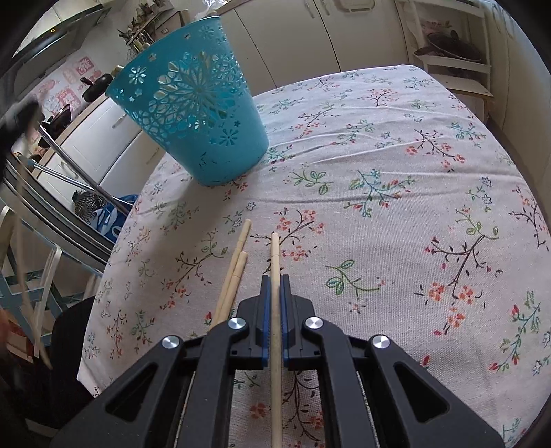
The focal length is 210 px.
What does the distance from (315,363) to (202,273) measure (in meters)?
0.124

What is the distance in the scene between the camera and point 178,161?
202mm

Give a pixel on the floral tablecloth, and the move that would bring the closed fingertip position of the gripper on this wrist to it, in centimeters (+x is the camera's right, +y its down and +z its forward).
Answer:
(379,172), offset (7.9, -8.2, 1.8)

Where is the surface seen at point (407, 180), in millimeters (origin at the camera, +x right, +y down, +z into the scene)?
(97, -37, 133)

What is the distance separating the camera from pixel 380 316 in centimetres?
9.6

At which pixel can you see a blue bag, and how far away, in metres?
(110, 217), 0.570 metres

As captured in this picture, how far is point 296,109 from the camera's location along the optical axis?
0.837ft

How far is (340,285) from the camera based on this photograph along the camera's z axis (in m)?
0.116

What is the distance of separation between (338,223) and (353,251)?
0.079 ft

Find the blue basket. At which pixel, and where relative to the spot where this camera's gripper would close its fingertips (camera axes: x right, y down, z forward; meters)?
(193,114), offset (-0.071, -0.135, 0.020)

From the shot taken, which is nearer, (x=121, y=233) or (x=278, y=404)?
(x=278, y=404)

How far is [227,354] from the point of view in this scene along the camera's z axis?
0.207ft

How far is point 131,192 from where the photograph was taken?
3.299ft

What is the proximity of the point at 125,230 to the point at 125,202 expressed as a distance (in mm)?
495

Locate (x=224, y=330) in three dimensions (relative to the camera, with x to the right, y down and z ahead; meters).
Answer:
(-0.020, 0.038, 0.074)

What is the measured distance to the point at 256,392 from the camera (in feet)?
0.320

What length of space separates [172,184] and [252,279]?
0.213 meters

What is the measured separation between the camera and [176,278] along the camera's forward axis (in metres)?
0.172

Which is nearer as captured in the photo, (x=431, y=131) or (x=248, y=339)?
(x=248, y=339)

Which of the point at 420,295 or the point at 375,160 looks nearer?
the point at 420,295
